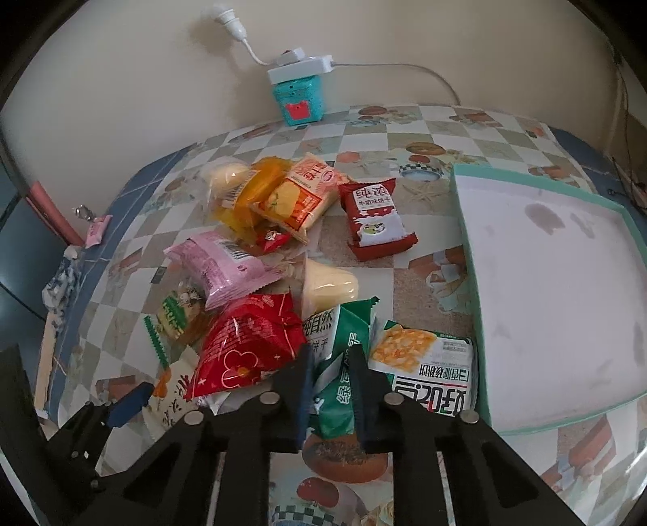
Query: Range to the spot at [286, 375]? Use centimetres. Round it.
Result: 9
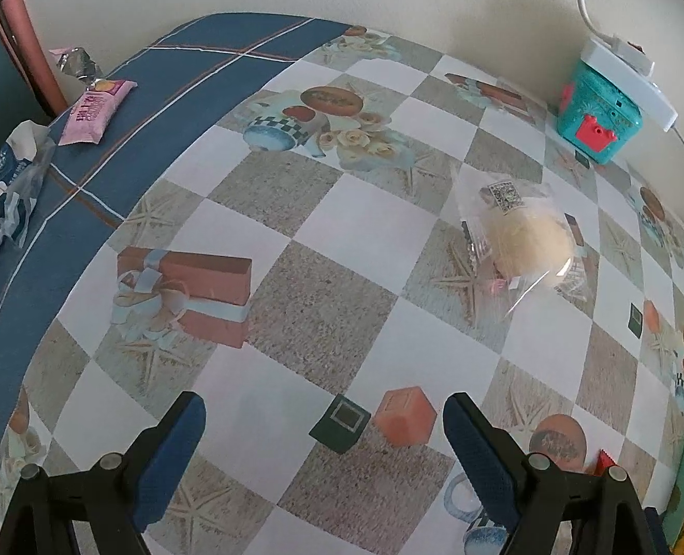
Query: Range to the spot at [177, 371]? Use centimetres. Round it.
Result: 14
